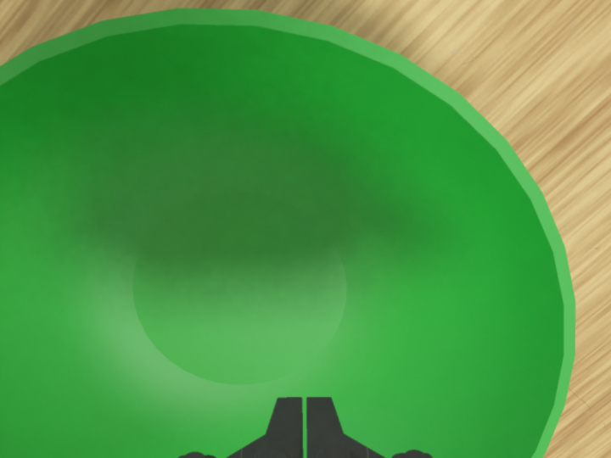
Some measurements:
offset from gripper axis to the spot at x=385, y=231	1 inch to the right, 1 inch up
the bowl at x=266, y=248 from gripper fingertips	3 inches
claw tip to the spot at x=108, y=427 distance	4 inches
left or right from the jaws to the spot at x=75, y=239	Left
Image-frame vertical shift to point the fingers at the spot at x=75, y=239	Up
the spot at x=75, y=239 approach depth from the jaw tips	2 inches
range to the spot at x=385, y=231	7 inches
